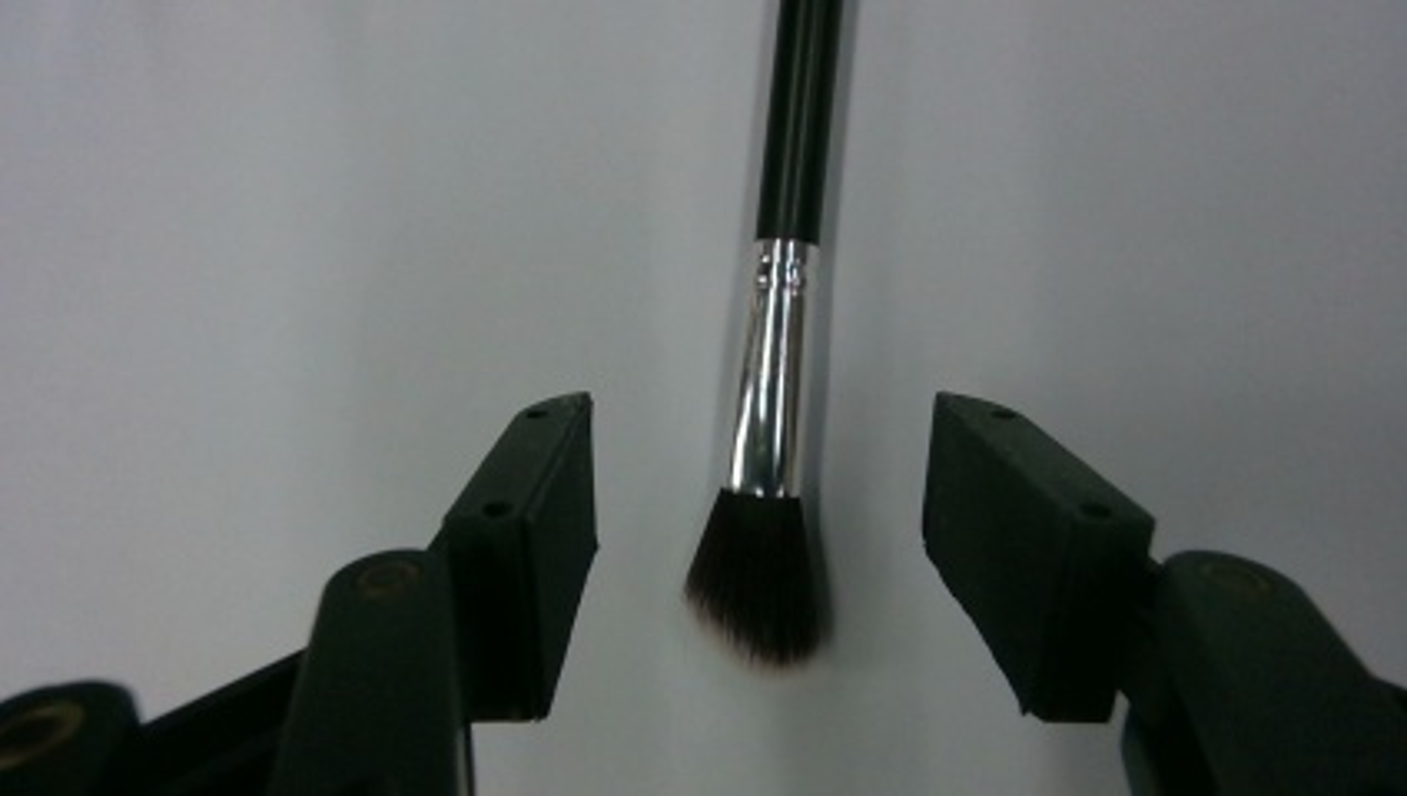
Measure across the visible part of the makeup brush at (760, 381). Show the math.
Actual size ~ 11.5 cm
Endpoints: (751, 657), (770, 84)
Apparent size = sqrt((770 - 751)**2 + (657 - 84)**2) = 573 px
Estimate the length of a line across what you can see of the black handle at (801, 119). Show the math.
Actual size ~ 1.1 cm
Endpoints: (771, 117), (827, 122)
Apparent size = sqrt((827 - 771)**2 + (122 - 117)**2) = 56 px
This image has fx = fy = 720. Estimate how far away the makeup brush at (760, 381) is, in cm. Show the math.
Depth = focal length * actual size / apparent size = 720 * 11.5 / 573 = 14.5 cm
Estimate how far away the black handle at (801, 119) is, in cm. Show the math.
Depth = focal length * actual size / apparent size = 720 * 1.1 / 56 = 14.1 cm
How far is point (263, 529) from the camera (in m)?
0.186
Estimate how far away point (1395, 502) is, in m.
0.119
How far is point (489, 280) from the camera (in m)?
0.165
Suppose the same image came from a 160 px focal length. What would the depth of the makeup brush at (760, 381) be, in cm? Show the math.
Depth = focal length * actual size / apparent size = 160 * 11.5 / 573 = 3.2 cm
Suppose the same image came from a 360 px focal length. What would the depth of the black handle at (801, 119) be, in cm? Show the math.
Depth = focal length * actual size / apparent size = 360 * 1.1 / 56 = 7.1 cm
